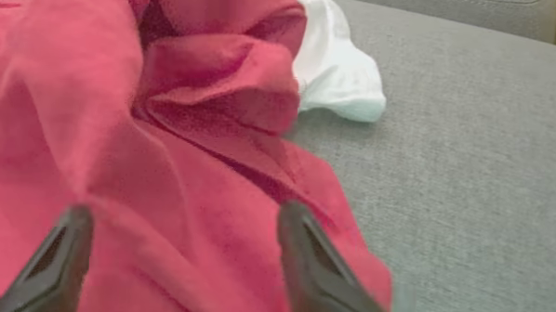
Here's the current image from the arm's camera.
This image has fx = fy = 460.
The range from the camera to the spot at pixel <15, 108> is 131 mm.
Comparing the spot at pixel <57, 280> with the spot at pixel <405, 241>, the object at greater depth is the spot at pixel <405, 241>.
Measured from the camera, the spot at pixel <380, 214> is 178 mm away.
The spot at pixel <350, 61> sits 240 mm from the camera.
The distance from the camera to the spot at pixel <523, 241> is 181 mm.
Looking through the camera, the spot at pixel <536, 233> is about 185 mm away.
